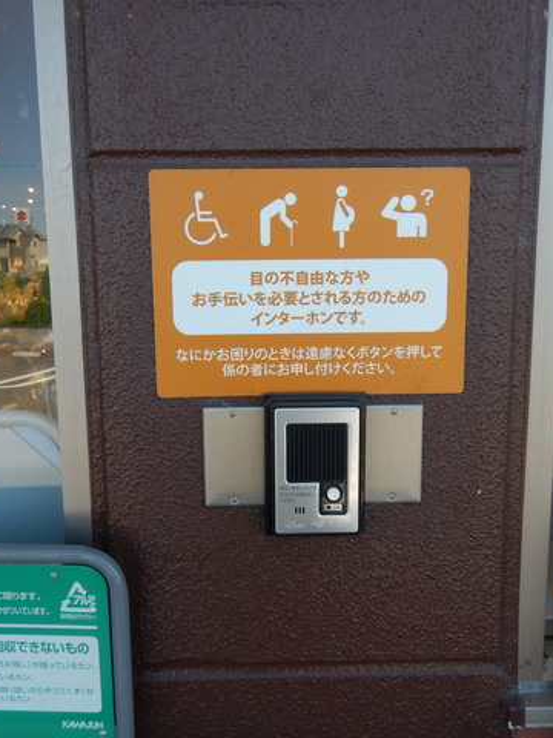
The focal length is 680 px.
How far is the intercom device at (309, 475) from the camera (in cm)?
66.3
